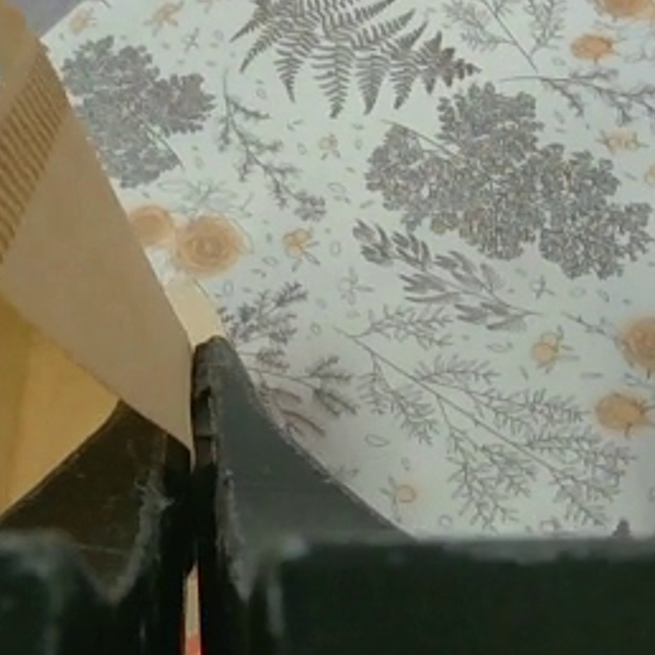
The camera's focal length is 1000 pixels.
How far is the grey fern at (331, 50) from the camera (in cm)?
61.6
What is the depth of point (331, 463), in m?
0.488
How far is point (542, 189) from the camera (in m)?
0.532
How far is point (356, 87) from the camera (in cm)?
59.8
